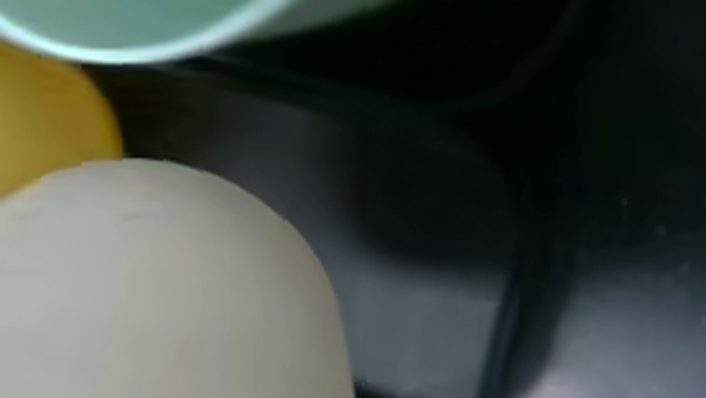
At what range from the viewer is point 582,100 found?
16.5 centimetres

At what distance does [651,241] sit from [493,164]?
0.115ft

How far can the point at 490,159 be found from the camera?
17.3 cm

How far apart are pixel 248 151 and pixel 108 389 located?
12.2cm

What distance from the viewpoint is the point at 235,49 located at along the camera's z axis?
0.189m

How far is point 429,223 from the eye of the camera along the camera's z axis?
7.09 inches

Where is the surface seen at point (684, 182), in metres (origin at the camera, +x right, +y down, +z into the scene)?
(0.064, -0.003, 0.161)

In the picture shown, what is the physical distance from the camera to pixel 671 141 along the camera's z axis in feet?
0.526

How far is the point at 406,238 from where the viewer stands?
0.599ft

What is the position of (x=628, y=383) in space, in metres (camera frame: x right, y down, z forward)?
(0.057, 0.039, 0.170)

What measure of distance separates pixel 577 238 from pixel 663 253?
0.017m

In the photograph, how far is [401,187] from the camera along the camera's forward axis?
181 millimetres

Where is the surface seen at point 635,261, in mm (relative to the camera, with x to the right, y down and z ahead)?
(57, 13, 166)

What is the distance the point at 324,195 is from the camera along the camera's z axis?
188mm

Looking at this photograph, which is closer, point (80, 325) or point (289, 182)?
point (80, 325)

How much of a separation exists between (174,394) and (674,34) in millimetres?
121

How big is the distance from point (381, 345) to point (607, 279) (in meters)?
0.053

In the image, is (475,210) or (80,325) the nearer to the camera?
(80,325)

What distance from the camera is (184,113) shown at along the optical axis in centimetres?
19.7
